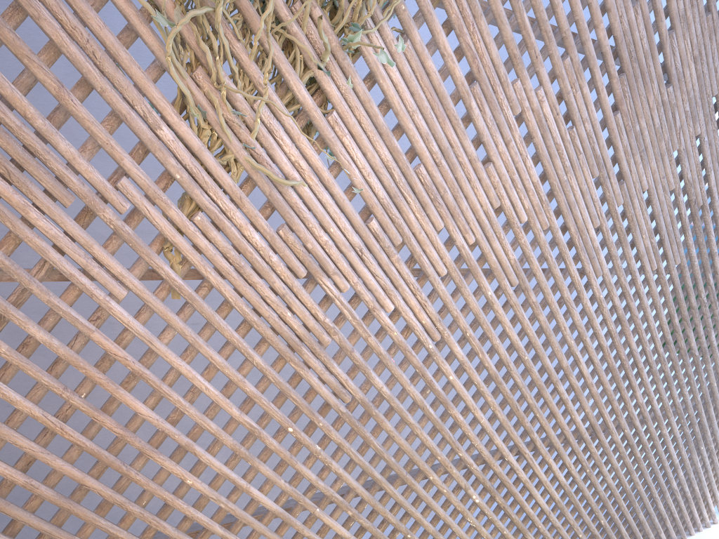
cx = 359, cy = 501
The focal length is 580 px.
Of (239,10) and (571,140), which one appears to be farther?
(571,140)

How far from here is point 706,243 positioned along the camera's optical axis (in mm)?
2976

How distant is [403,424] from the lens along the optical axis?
2.17 m

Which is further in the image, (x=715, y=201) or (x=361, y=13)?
(x=715, y=201)

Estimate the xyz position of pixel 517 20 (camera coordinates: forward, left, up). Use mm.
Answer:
(1823, -497, 1518)

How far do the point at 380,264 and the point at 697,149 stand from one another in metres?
1.80

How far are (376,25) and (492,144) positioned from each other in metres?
0.54

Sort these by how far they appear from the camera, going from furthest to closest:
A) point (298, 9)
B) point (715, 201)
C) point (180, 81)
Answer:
point (715, 201) → point (298, 9) → point (180, 81)

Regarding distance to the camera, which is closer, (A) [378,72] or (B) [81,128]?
(A) [378,72]

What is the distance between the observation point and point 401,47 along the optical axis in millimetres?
1362

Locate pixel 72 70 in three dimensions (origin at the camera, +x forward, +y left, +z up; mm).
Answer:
(2336, 1160, 1744)

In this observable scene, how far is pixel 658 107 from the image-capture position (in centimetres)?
232

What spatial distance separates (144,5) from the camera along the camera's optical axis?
122cm

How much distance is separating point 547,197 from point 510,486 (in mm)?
1157

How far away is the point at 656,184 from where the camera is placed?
8.11 feet

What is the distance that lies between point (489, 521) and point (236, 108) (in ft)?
6.18

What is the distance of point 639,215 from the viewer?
2473 millimetres

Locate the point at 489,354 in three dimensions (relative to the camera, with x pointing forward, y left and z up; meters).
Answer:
(2.32, -0.52, 0.59)

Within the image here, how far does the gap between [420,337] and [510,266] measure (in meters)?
0.48

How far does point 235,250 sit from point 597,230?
168 cm

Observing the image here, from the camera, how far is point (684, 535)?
153 inches

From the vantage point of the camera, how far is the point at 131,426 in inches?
62.8

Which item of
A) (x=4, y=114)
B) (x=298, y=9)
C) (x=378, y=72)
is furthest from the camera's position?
(x=378, y=72)
